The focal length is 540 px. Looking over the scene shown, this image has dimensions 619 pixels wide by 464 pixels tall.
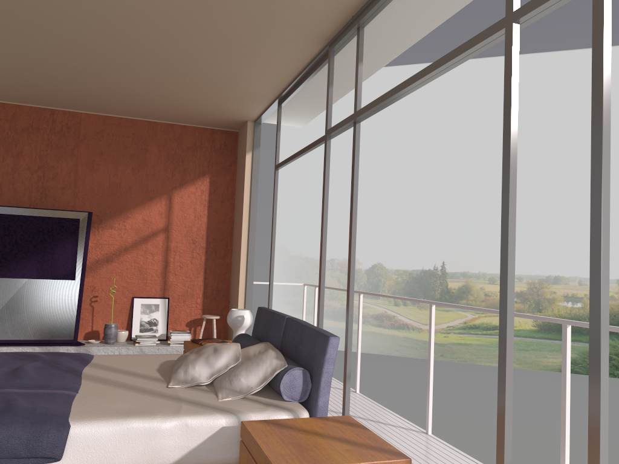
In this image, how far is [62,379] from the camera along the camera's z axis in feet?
10.2

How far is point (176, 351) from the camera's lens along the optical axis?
650 centimetres

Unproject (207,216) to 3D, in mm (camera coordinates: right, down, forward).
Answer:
(-1391, -209, 7279)

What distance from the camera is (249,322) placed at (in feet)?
15.3

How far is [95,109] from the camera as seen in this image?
673cm

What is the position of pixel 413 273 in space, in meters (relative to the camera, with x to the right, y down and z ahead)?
(4.42, 1.77, 22.85)

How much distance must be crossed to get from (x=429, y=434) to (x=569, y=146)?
20.0 meters

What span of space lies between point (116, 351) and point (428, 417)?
3.86m

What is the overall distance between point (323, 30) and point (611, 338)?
2022 cm

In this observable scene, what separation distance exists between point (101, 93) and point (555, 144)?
769 inches

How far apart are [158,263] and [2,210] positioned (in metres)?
1.89

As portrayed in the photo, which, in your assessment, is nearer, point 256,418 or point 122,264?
point 256,418

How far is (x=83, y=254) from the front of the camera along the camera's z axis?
6365mm

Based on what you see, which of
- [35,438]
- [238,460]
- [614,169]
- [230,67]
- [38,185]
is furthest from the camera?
[614,169]

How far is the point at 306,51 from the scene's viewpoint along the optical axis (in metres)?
4.61

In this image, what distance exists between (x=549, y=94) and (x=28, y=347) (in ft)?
69.5

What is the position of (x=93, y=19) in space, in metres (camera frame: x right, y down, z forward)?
(-1.68, -1.66, 4.18)

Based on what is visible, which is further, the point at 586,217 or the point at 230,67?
the point at 586,217

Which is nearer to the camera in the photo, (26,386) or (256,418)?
(256,418)

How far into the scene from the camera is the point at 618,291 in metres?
20.1

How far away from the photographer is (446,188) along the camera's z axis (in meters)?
22.6

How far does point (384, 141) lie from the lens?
77.9ft

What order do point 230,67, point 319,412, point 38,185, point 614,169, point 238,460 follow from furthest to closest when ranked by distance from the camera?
point 614,169, point 38,185, point 230,67, point 319,412, point 238,460
